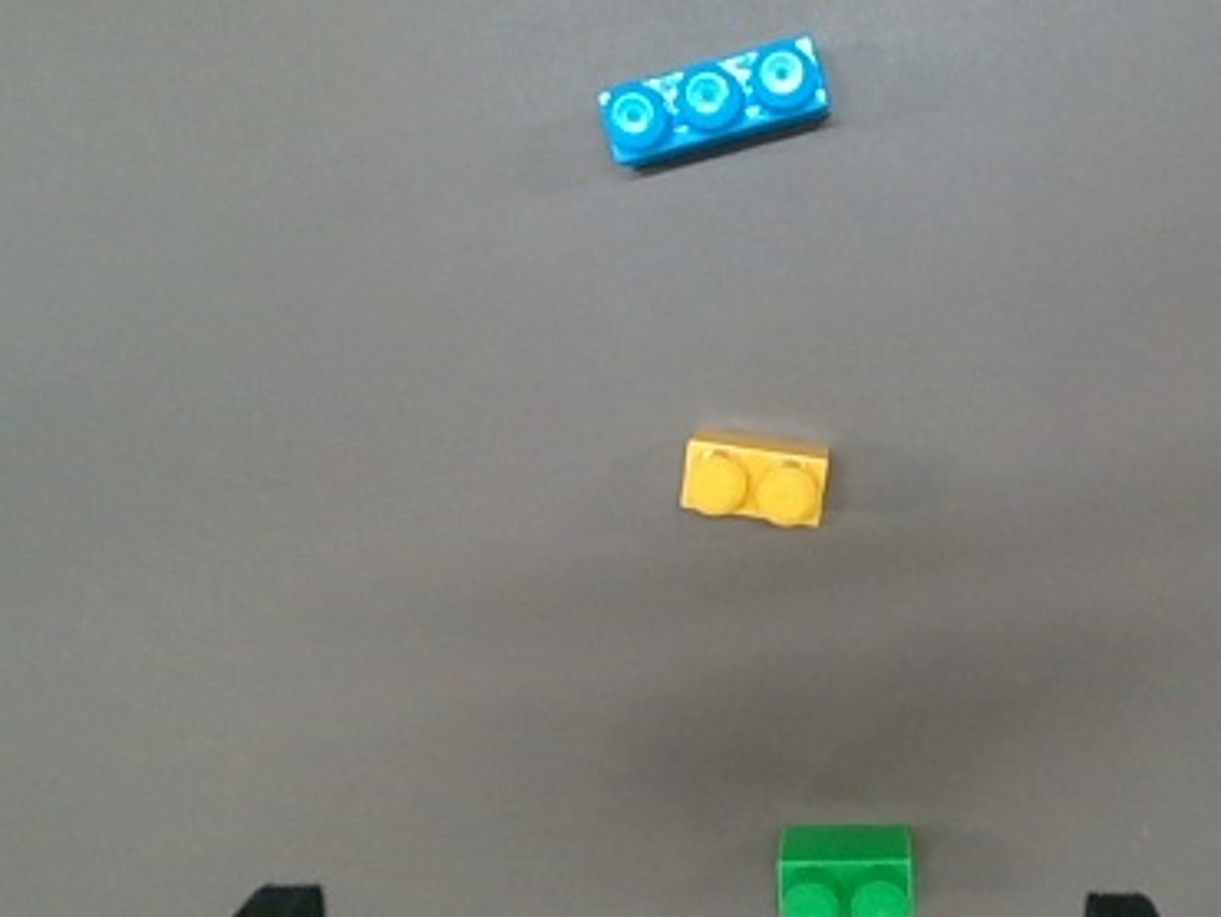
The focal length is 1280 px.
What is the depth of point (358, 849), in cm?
64.0
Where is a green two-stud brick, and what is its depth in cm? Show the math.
Location: (836, 869)
Edges: (777, 880), (912, 880)
Span in pixels = 912 - 777 = 135 px
Physical span ≈ 6.3 cm
Distance = focal length · physical span / span in pixels = 1280 · 6.3 / 135 = 59.7 cm
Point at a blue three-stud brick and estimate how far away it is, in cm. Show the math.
Location: (750, 94)
Edges: (608, 134), (824, 74)
Span in pixels = √((824 - 608)² + (134 - 74)²) = 224 px
Physical span ≈ 9.4 cm
Distance = focal length · physical span / span in pixels = 1280 · 9.4 / 224 = 53.7 cm
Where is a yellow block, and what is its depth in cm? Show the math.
Location: (770, 479)
Edges: (684, 469), (824, 489)
Span in pixels = √((824 - 684)² + (489 - 469)²) = 141 px
Physical span ≈ 6.3 cm
Distance = focal length · physical span / span in pixels = 1280 · 6.3 / 141 = 57.2 cm
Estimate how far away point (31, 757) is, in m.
0.637
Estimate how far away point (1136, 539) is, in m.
0.603
